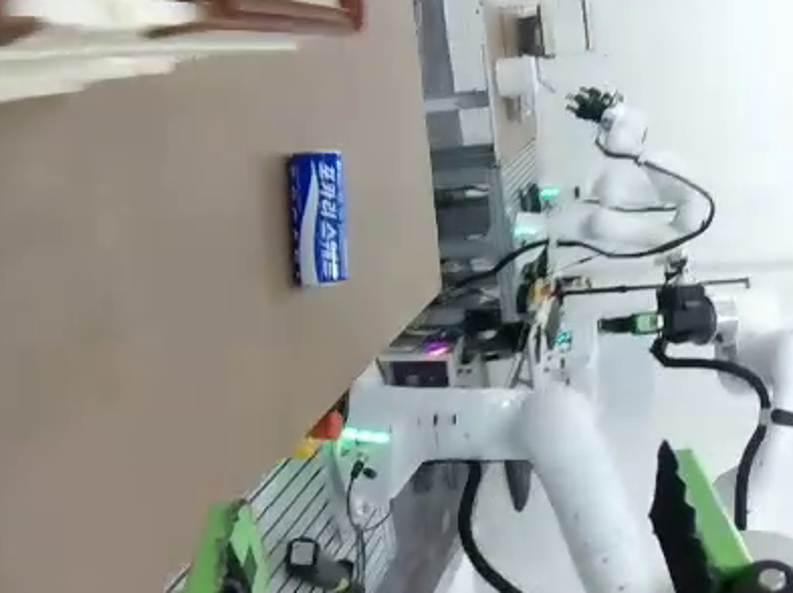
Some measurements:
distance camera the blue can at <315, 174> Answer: about 27.5 in
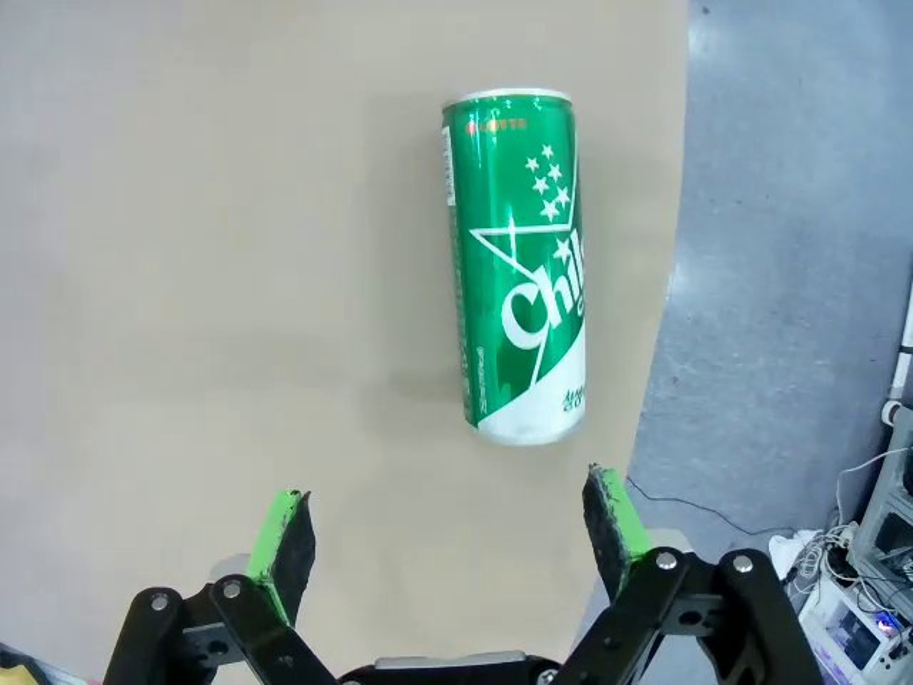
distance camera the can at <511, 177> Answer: about 7.0 in
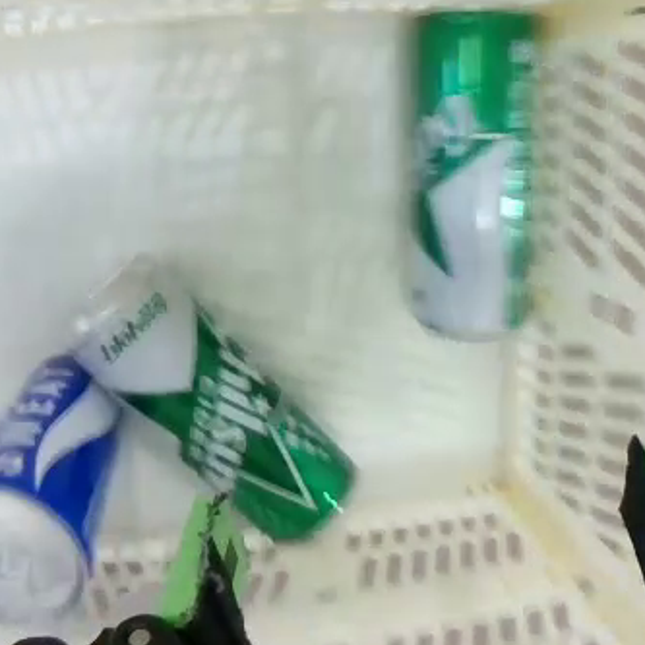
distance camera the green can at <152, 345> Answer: about 9.9 in
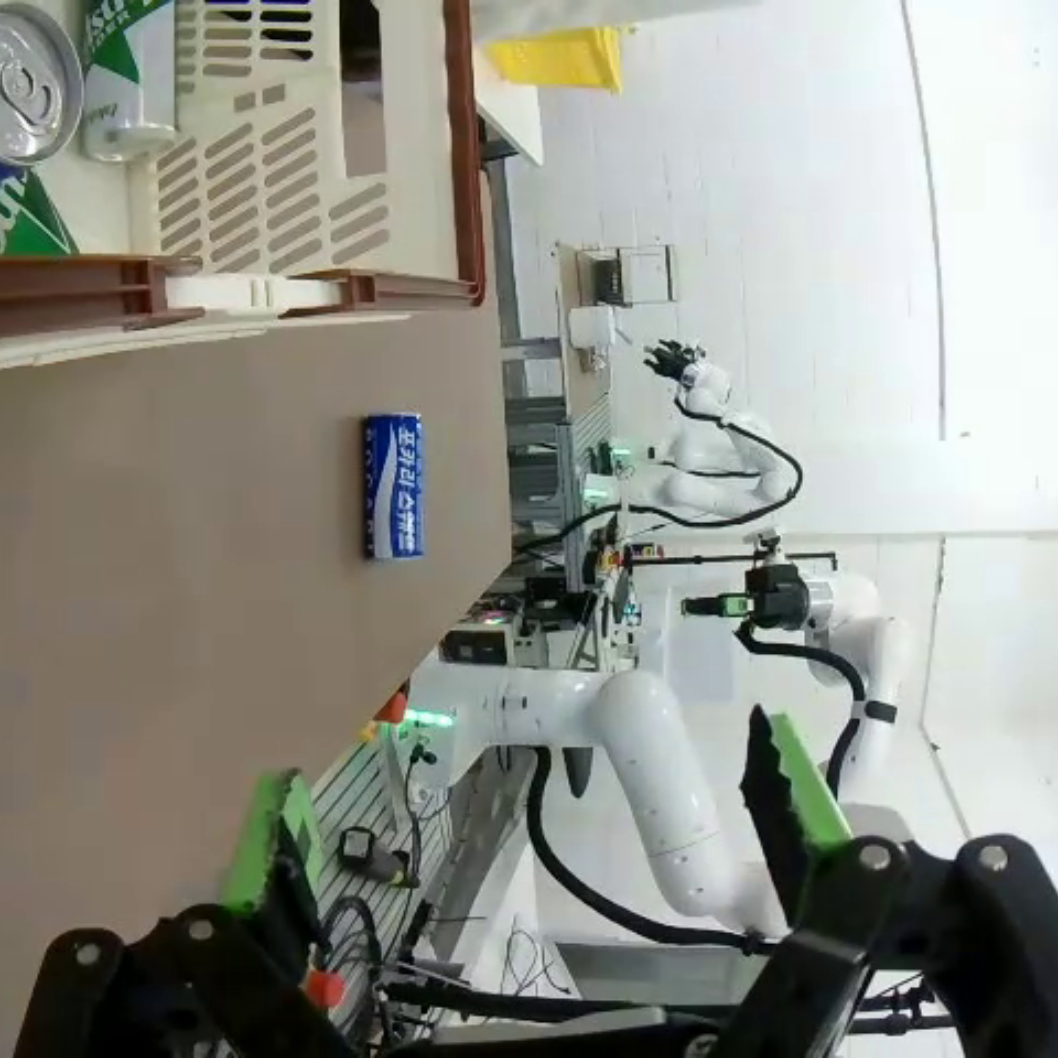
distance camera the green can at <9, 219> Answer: about 10.3 in
